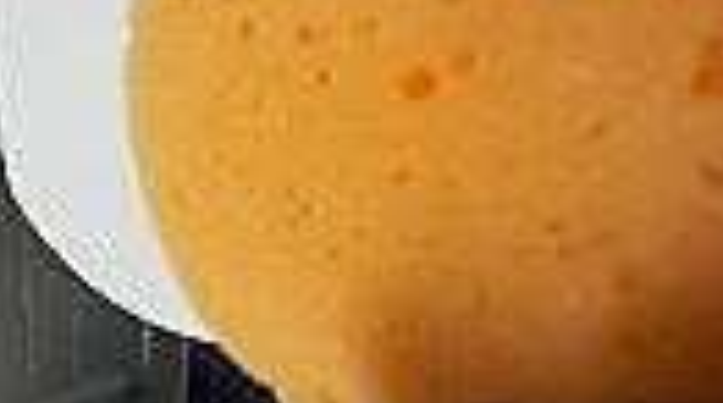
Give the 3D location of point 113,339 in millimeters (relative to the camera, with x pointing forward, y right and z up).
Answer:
(958, -499, -277)

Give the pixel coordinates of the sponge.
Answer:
[488, 173]

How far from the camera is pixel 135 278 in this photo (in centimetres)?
34.9

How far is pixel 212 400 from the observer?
114.3 centimetres

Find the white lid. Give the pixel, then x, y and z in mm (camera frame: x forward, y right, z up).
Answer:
(63, 102), at (362, -231, 77)

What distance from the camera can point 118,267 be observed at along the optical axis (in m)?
0.359

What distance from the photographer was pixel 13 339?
2.591 feet

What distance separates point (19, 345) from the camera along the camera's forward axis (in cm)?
80.0

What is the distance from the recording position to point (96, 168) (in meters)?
0.352

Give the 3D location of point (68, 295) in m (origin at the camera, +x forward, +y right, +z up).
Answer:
(0.847, -0.523, -0.168)

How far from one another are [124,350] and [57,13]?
834 millimetres

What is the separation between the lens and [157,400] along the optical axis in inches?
43.76

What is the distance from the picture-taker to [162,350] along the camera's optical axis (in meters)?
1.077
